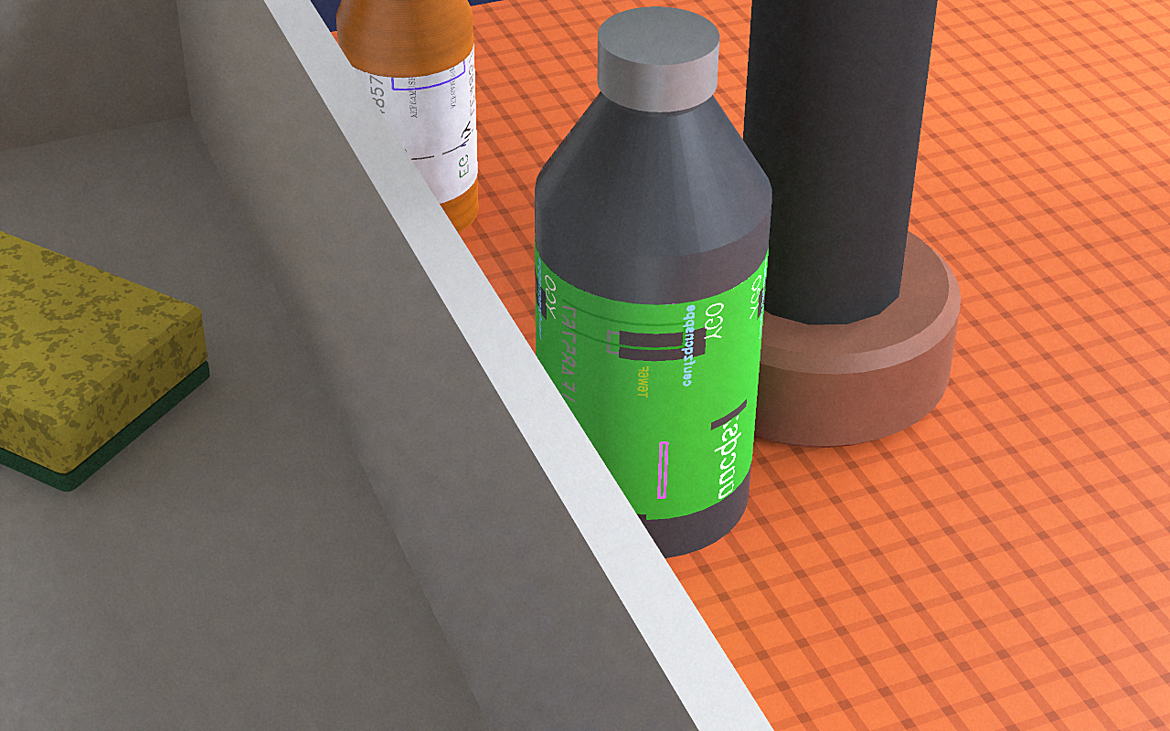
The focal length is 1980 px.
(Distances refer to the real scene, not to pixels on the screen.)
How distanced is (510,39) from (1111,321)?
0.274 meters

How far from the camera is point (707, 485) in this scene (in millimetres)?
542

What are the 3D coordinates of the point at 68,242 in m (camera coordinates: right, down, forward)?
(-0.174, -0.041, 0.669)

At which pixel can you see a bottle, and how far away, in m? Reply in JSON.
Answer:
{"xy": [657, 277], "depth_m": 0.494}

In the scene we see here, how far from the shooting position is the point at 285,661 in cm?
51.7

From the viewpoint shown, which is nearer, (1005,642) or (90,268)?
(1005,642)

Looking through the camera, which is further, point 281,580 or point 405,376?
point 281,580

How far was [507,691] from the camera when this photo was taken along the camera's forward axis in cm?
47.2

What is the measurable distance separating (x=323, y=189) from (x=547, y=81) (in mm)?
238

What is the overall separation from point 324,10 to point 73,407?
1.894 m

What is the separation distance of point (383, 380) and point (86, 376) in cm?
9.9

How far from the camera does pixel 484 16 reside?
804mm

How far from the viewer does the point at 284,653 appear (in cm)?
51.9

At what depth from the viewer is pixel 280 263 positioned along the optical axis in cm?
63.0

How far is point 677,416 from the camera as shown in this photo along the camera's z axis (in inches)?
20.55

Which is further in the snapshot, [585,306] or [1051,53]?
[1051,53]

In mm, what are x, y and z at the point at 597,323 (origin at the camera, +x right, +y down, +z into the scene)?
(3, -11, 507)

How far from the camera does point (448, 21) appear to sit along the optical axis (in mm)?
633
